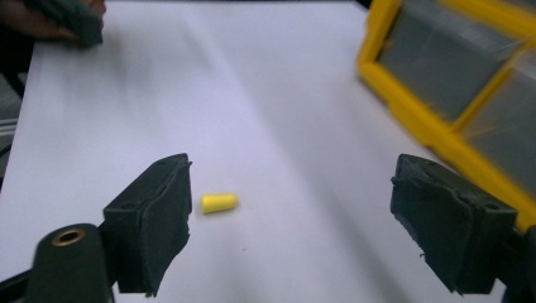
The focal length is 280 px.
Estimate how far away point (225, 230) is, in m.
0.178
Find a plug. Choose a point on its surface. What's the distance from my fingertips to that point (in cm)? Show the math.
Where the fingertips would meet: pixel (289, 167), depth ≈ 11.2 cm
Plug: pixel (219, 203), depth ≈ 17.9 cm
Ahead = object depth - fingertip depth = 17.9 - 11.2 = 6.7 cm
Right of the fingertips ≈ -4.0 cm
Down from the fingertips ≈ 2.8 cm
Straight-line distance = sqrt(ahead^2 + right^2 + down^2) = sqrt(6.7^2 + (-4.0)^2 + 2.8^2) = 8.3 cm
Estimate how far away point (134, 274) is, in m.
0.065
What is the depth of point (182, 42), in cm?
33.0
